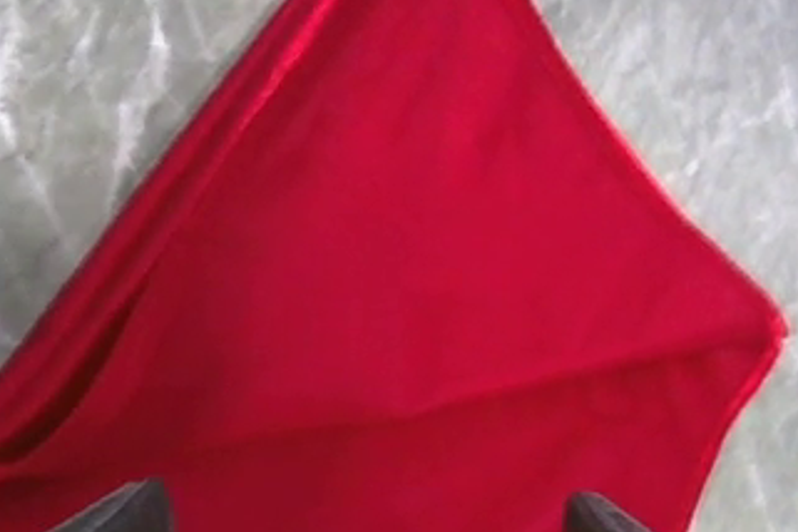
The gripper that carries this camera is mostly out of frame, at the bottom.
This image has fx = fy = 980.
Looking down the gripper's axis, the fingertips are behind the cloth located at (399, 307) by 5.1 in.
